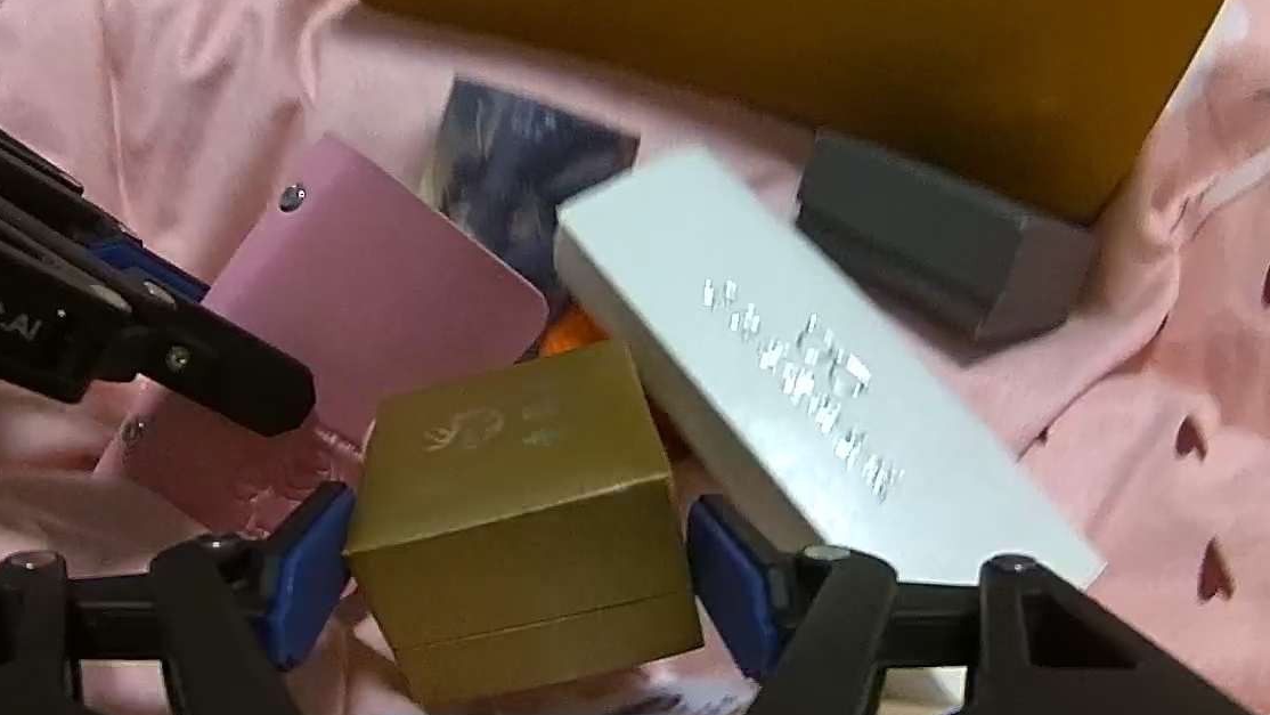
Does moving the grey box seen at <941, 257> to the image centre require decreasing its x-coordinate?
Yes.
To make the centring error on the grey box seen at <941, 257> worse, should the camera be rotated left or right?
Left.
